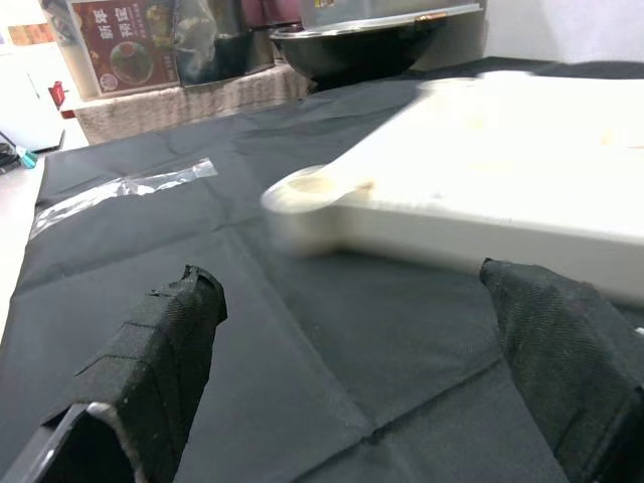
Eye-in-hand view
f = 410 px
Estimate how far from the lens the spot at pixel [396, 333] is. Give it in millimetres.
196 millimetres

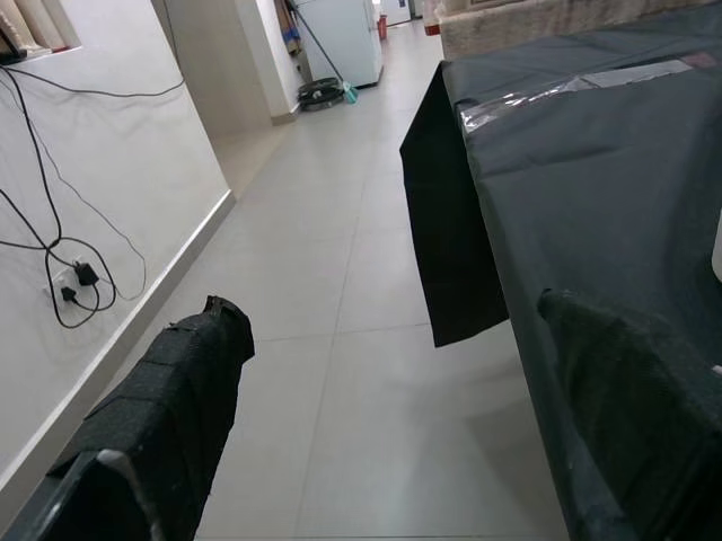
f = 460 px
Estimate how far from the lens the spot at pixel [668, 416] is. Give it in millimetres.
65 millimetres

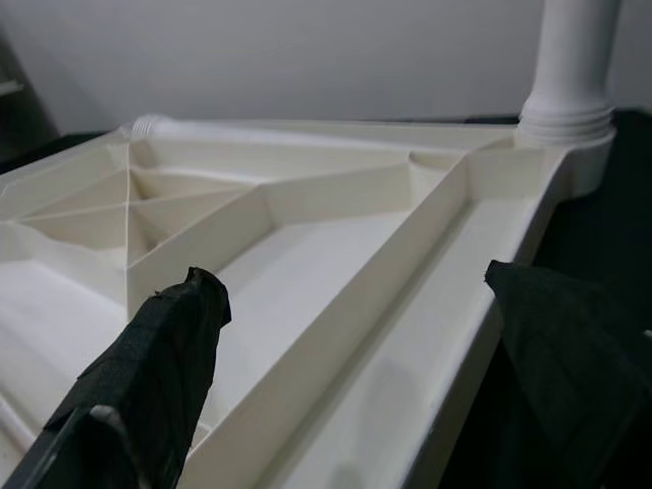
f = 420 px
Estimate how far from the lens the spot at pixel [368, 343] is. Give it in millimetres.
185 millimetres

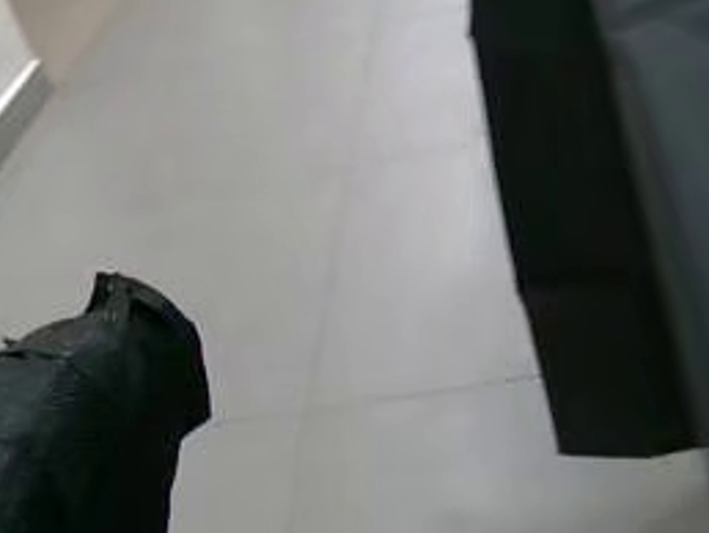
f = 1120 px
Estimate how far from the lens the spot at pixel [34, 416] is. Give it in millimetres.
79 millimetres

